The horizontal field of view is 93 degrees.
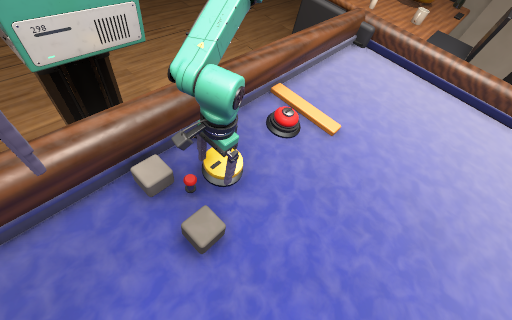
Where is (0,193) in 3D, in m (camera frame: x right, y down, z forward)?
(-0.436, 0.057, 0.413)

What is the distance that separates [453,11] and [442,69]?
60.74 inches

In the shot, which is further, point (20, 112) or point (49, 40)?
point (20, 112)

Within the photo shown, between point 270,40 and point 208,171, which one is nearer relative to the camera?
point 208,171

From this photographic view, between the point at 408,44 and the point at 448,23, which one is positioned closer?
the point at 408,44

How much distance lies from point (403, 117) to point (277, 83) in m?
0.517

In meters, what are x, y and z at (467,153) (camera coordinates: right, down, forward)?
(0.779, -0.024, 0.891)

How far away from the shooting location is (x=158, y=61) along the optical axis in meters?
2.159

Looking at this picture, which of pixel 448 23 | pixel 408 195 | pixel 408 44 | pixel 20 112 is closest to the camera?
pixel 408 195

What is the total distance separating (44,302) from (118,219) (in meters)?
0.172

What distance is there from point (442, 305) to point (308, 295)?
1.036 ft

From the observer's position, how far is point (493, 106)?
105.6 centimetres

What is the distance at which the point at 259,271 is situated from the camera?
516 mm

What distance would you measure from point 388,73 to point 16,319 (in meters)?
1.430

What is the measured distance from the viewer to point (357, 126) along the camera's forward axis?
0.866m

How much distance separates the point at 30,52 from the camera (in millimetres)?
454

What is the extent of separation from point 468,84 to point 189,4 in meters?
2.968

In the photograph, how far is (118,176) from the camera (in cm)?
57.5

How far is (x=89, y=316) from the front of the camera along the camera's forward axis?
0.421m

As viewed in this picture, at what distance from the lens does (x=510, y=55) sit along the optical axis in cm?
286.0

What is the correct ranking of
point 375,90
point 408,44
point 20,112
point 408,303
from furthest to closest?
point 20,112, point 408,44, point 375,90, point 408,303

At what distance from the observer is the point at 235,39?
8.636 feet

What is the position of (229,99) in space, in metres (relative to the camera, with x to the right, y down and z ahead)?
(-0.041, -0.093, 0.372)
